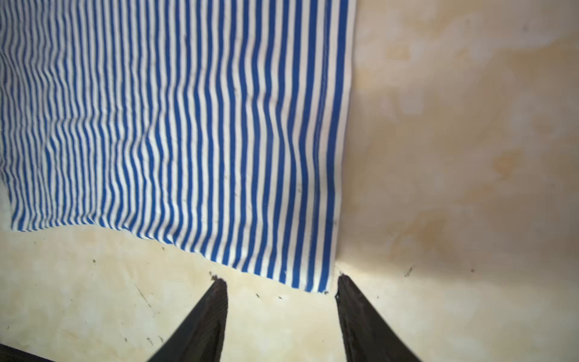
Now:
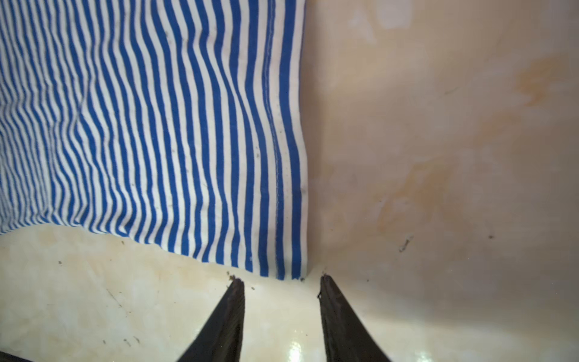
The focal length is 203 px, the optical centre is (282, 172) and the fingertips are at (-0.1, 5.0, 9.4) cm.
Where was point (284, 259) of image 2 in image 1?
[314, 275]
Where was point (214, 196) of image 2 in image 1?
[257, 218]
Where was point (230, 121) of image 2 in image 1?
[279, 161]
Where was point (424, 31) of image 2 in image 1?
[431, 119]
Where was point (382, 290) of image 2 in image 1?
[389, 306]
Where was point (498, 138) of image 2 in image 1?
[480, 200]
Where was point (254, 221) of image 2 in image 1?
[292, 242]
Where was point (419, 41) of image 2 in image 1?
[428, 125]
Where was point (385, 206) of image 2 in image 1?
[395, 240]
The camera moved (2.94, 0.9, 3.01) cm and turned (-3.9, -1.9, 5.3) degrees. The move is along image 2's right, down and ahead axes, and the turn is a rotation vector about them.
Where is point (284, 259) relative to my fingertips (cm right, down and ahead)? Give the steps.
In image 1: (314, 275)
Lens distortion: small
Without the rotation = (314, 275) rotated by (3.9, 1.9, -5.3) degrees = (328, 255)
Shift in x = 328 - 284 = 44 px
Pixels from centre = 328 - 282 = 46 px
Depth = (focal length · move right - pixels from centre · move ahead) / shift = (203 · 2.94 - 46 · 3.01) / 44 = (596.82 - 138.46) / 44 = 458.36 / 44 = 10.4 cm
Right of the camera ≈ 0.1 cm
Down from the camera ≈ 4.1 cm
From the fingertips = (right, down, depth) - fingertips = (0.1, 4.1, 10.4) - (-0.1, 5.0, 9.4) = (0.2, -0.9, 1.0) cm
Would closing now pinch that exact spot? maybe
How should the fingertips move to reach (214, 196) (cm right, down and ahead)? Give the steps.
In image 1: (257, 218)
Lens distortion: small
Without the rotation = (257, 218) rotated by (3.9, 1.9, -5.3) degrees = (268, 205)
Shift in x = 268 - 214 = 54 px
Pixels from centre = 268 - 282 = -14 px
Depth = (focal length · move right - pixels from centre · move ahead) / shift = (203 · 2.94 - (-14) · 3.01) / 54 = (596.82 - (-42.14)) / 54 = 638.96 / 54 = 11.8 cm
Right of the camera = (x - centre x) · depth / focal length = (214 - 282) · 11.8 / 203 = -4.0 cm
Down from the camera = (y - centre y) · depth / focal length = (196 - 172) · 11.8 / 203 = 1.4 cm
From the fingertips = (right, down, depth) - fingertips = (-4.0, 1.4, 11.8) - (-0.1, 5.0, 9.4) = (-3.9, -3.6, 2.4) cm
Would closing now pinch that exact spot? no
